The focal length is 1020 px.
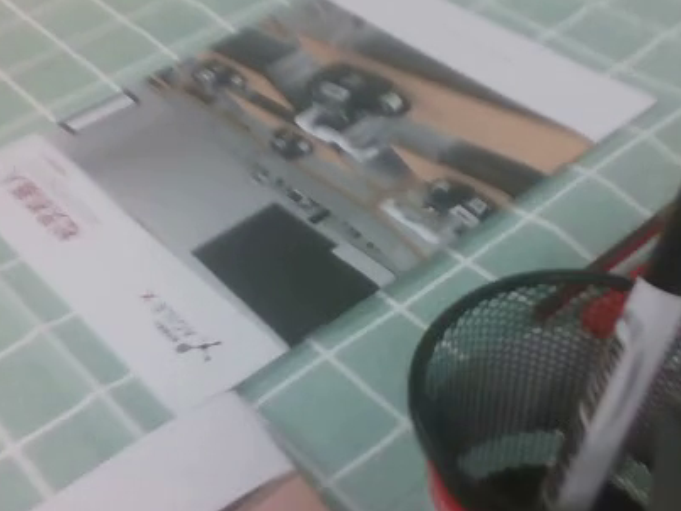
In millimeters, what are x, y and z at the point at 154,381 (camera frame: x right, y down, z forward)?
(-74, 50, 403)

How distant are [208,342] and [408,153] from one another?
5.75 inches

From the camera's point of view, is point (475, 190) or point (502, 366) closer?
point (502, 366)

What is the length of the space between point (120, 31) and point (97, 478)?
0.986ft

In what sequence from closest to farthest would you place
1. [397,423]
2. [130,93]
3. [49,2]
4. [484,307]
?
[484,307] < [397,423] < [130,93] < [49,2]

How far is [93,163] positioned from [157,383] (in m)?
0.15

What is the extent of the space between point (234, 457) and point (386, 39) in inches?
11.10

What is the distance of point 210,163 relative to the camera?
0.50 metres

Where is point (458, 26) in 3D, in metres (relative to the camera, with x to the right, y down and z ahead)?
(0.066, -0.128, 0.575)

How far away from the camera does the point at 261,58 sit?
1.840 ft

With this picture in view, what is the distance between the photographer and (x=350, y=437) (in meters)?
0.38

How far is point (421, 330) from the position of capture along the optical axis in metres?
0.42

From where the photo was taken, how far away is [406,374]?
1.327 ft

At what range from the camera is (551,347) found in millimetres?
326

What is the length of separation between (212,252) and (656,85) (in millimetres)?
256

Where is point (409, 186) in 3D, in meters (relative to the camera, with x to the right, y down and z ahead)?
(0.033, -0.032, 0.480)

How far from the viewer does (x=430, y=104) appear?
0.52 meters

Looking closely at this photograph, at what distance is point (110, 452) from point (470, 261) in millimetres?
174

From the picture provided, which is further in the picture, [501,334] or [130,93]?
[130,93]

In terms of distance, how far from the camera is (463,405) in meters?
0.33

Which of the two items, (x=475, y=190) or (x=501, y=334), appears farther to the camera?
(x=475, y=190)

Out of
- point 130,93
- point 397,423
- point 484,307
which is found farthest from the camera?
point 130,93

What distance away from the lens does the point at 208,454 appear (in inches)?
14.70
